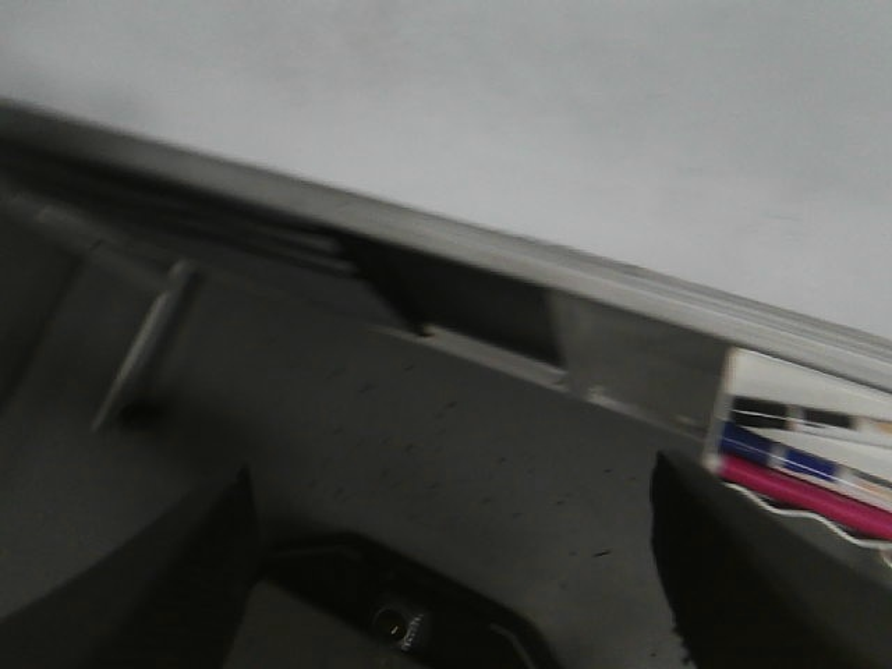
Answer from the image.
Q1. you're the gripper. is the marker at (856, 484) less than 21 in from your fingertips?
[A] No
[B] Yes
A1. B

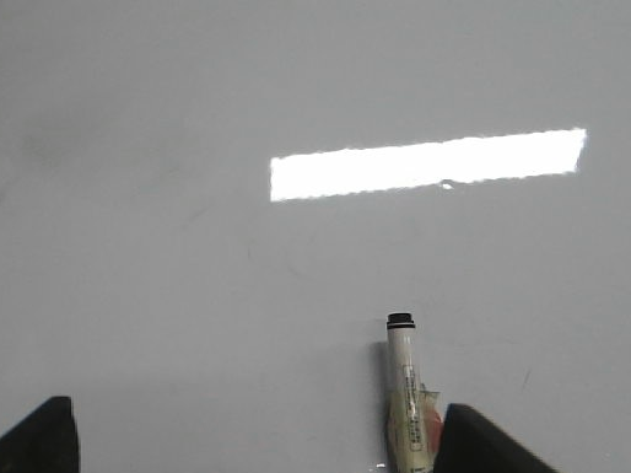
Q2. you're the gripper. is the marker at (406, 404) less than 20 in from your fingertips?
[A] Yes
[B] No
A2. A

